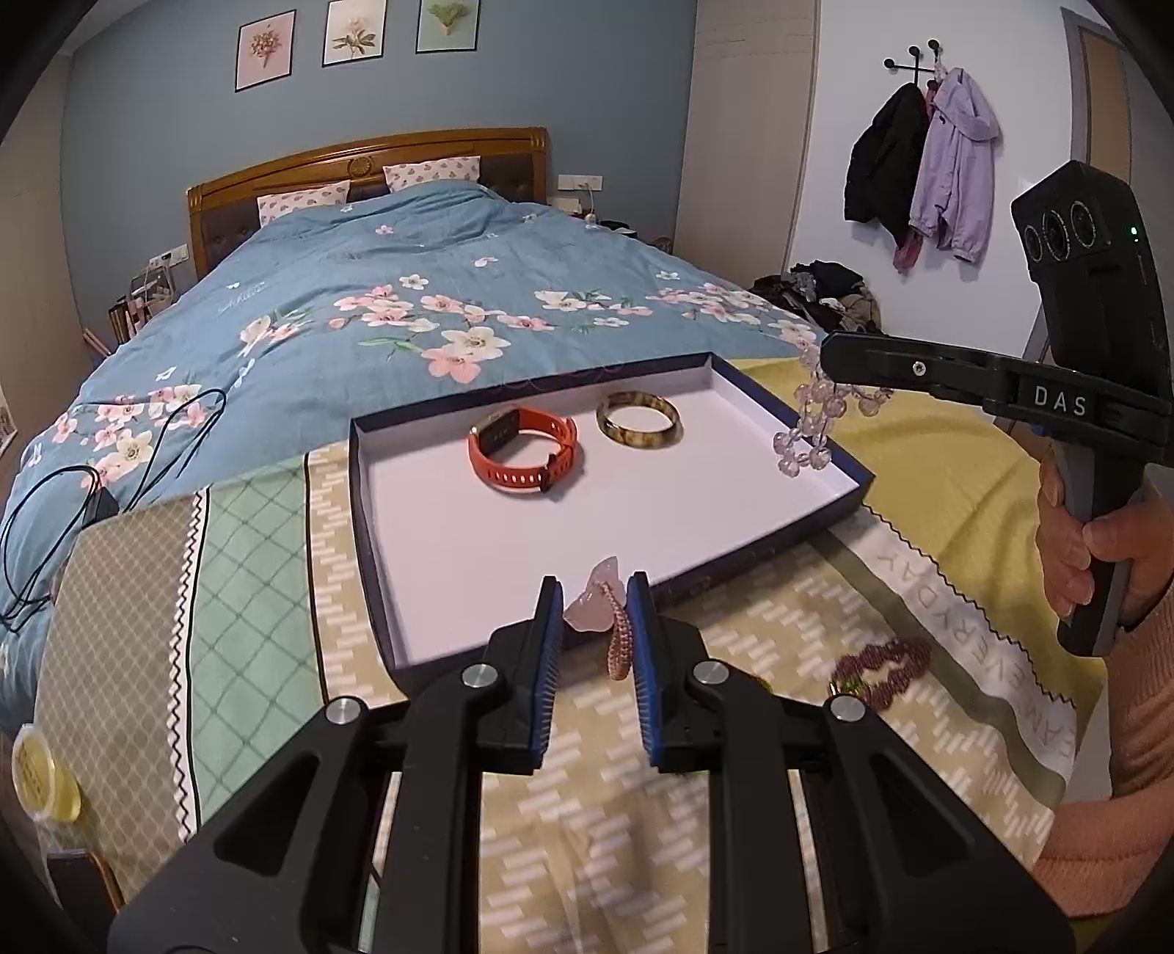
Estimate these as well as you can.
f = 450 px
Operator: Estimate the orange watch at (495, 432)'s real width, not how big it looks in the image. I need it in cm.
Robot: 6.6
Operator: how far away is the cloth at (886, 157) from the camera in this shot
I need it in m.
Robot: 1.044
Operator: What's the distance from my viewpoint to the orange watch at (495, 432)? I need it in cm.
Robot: 28.5
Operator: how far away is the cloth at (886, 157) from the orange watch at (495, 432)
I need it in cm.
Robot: 172.8
